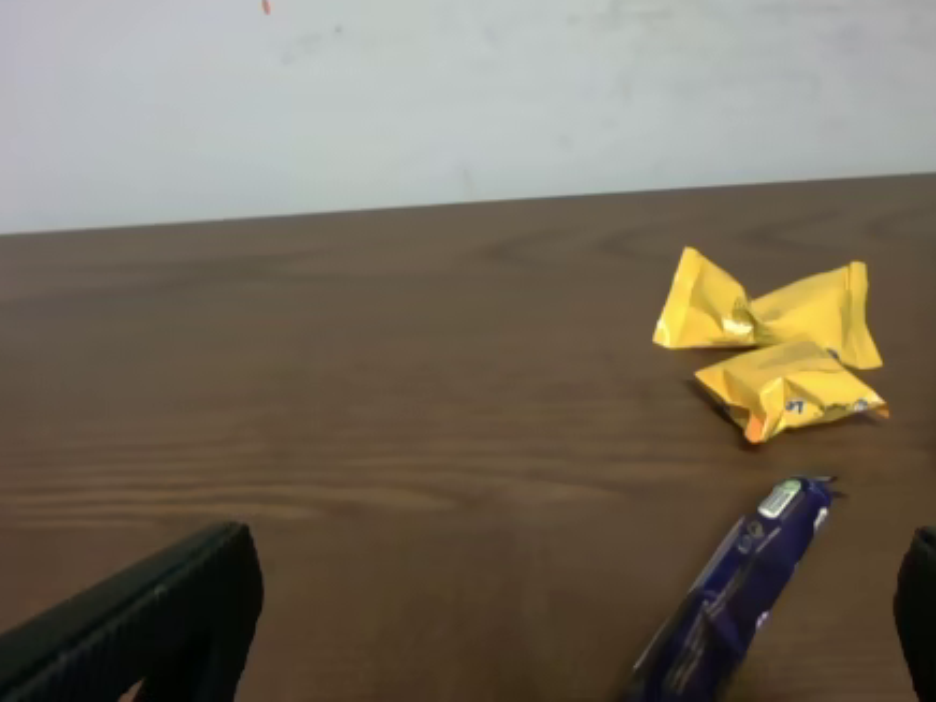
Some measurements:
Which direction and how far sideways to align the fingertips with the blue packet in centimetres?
5.7 centimeters to the right, approximately.

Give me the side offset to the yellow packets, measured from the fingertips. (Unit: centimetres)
For the yellow packets: 11.1 centimeters to the right.

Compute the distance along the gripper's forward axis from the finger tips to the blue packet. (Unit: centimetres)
Approx. 10.0 centimeters.

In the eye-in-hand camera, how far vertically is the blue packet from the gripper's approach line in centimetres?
It's 11.1 centimeters down.

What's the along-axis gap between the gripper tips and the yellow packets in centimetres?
I'd say 27.6 centimeters.

